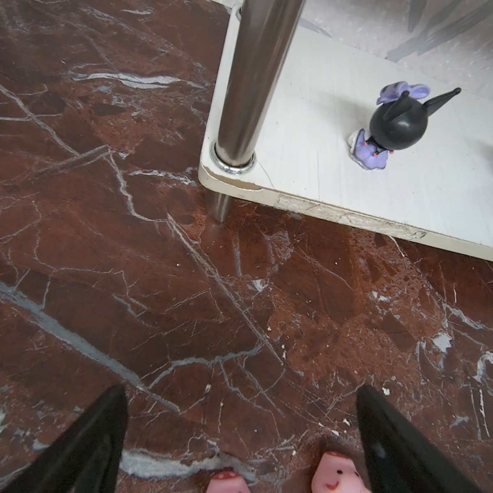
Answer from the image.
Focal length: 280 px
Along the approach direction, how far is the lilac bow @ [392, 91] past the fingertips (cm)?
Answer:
The lilac bow @ [392, 91]: 13.7cm.
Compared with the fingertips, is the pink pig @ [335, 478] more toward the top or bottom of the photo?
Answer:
The pink pig @ [335, 478] is closer to the bottom edge than the fingertips.
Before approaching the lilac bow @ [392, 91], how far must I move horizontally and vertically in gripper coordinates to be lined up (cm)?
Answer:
In the end effector's frame, pointing the fingers straight at the lilac bow @ [392, 91] calls for a shift of 9.5cm right and 9.0cm up.
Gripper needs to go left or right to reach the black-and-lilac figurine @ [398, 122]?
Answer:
I'm going with right.
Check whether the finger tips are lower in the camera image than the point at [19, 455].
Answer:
No.
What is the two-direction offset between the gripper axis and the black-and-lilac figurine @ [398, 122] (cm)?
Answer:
It's 10.0cm right and 7.4cm up in the gripper's frame.
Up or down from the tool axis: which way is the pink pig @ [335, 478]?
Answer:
In the end effector's frame, pointing straight at the pink pig @ [335, 478] requires the gripper to move down.
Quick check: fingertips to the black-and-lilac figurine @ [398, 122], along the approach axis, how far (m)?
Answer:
0.130m in the pointing direction.
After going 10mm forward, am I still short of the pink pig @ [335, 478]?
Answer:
Yes.
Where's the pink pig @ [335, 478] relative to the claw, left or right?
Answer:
The answer is right.
